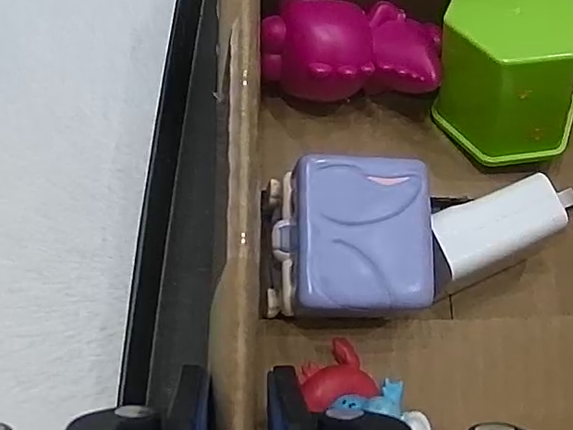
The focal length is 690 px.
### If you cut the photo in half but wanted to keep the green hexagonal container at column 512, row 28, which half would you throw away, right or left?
left

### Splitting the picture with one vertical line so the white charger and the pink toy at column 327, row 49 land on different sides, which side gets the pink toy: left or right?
left

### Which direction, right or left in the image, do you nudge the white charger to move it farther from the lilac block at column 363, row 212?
right

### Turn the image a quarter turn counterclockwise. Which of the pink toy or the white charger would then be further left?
the pink toy

